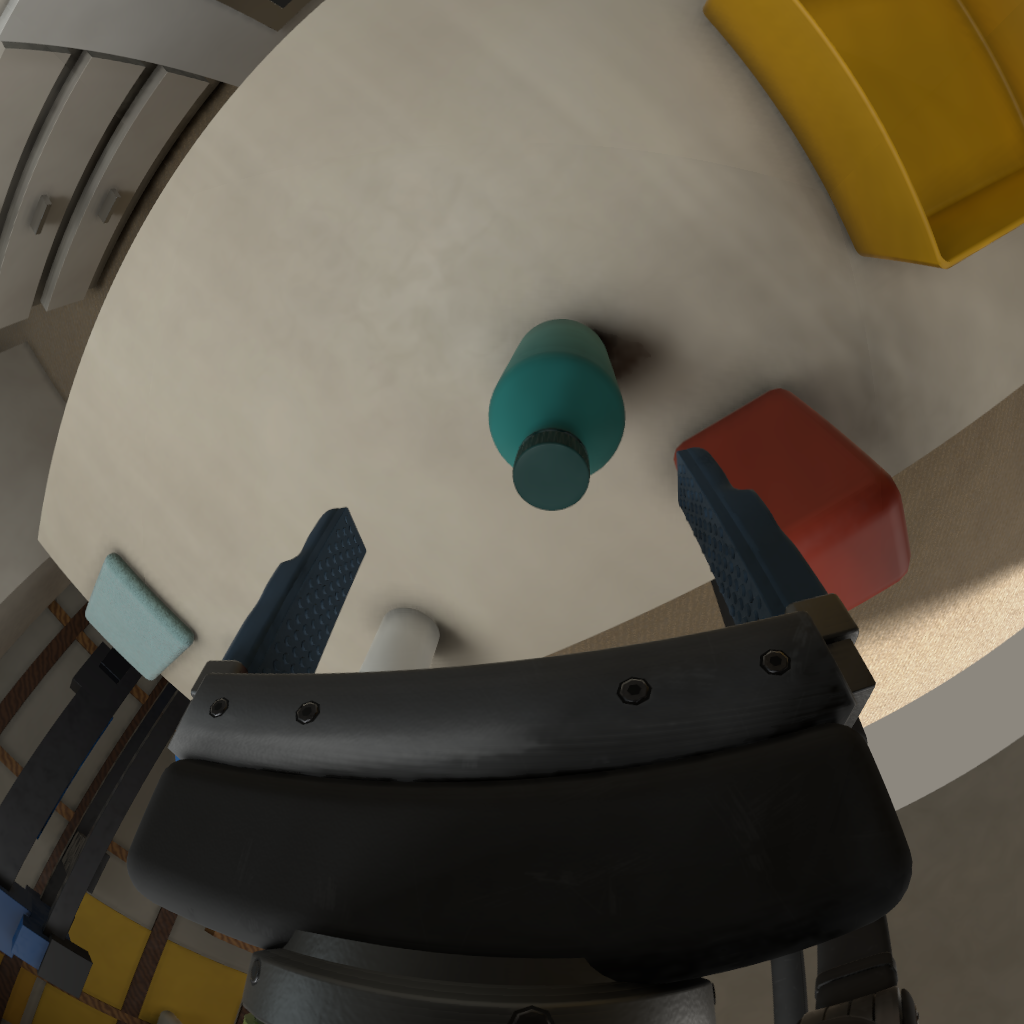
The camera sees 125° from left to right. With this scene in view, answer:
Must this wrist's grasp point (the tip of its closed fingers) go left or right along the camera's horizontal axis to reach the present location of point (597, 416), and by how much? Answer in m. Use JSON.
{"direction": "right", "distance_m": 0.044}

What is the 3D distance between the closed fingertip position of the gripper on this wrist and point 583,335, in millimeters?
205

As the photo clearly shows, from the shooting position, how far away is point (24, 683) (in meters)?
1.26

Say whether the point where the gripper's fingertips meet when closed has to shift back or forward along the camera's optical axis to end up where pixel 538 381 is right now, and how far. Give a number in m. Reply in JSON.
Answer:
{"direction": "forward", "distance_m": 0.081}

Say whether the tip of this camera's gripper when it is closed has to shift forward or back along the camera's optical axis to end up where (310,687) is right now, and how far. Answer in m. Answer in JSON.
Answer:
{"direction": "back", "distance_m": 0.084}

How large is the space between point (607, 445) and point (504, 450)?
0.06m

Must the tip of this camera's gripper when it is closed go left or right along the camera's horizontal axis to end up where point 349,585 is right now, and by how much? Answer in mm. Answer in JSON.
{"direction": "left", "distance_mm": 53}

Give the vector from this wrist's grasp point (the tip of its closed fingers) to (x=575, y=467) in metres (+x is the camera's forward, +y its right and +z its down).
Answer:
(0.045, 0.028, -0.016)

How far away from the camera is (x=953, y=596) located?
4.692 feet

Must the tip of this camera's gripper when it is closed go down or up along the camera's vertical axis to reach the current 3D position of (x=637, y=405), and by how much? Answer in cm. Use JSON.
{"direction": "up", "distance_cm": 9.2}

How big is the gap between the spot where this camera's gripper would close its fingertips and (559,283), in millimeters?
275

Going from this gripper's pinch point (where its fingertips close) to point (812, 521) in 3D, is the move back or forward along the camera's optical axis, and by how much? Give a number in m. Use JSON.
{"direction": "forward", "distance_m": 0.076}

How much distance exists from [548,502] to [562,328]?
16.9 centimetres

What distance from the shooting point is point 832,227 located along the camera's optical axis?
28.6 centimetres

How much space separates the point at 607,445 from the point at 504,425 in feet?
0.18

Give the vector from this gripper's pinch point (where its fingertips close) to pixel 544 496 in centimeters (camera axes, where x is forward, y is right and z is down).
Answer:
(5.4, 1.5, -0.4)

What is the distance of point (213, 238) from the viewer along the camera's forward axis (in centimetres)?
34.9

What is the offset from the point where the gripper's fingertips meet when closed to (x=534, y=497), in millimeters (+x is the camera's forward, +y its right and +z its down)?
(55, 11, -4)

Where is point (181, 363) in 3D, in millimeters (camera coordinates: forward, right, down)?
(424, -375, -168)

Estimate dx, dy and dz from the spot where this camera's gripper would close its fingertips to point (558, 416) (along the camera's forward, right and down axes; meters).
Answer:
(0.069, 0.023, -0.043)
